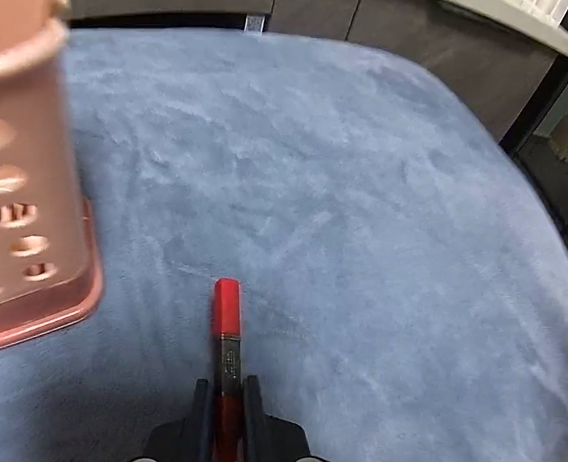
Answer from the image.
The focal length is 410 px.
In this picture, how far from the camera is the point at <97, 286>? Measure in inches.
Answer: Looks like 5.5 in.
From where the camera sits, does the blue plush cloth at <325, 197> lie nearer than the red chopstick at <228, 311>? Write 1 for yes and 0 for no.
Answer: 0
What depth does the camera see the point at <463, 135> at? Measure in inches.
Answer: The point at <463, 135> sits about 11.2 in away.
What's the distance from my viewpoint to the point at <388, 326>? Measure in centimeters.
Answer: The depth is 16.7 cm.
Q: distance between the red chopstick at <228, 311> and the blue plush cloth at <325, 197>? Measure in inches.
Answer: Best guess: 3.3 in.
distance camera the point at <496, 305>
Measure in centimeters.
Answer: It's about 19.2 cm away.
